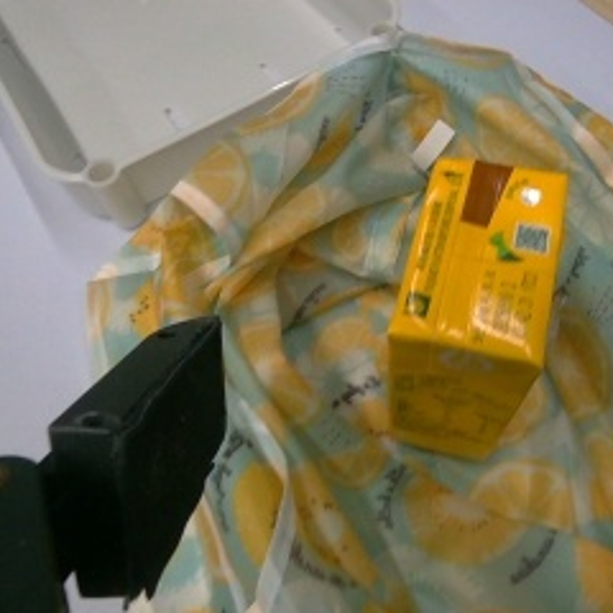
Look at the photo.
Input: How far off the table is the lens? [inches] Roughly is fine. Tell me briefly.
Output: The camera is at 9 inches.
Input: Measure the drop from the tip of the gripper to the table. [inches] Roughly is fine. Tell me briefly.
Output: I'd estimate 5 inches.
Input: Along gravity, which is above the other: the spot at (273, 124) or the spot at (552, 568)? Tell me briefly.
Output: It's the spot at (273, 124).
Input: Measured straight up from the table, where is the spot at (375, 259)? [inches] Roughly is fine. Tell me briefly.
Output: It's 1 inch up.
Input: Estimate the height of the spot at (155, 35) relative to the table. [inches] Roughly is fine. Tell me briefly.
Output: It's 0 inches up.
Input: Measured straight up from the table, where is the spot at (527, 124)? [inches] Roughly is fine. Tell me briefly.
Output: Its height is 2 inches.
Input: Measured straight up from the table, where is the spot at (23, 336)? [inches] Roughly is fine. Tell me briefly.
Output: Its height is 0 inches.
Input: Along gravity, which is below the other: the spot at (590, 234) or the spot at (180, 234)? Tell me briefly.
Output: The spot at (590, 234) is lower.
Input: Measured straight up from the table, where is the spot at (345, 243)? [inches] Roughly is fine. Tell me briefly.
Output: It's 1 inch up.
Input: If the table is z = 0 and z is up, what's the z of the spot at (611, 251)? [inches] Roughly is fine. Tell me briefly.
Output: It's 1 inch up.
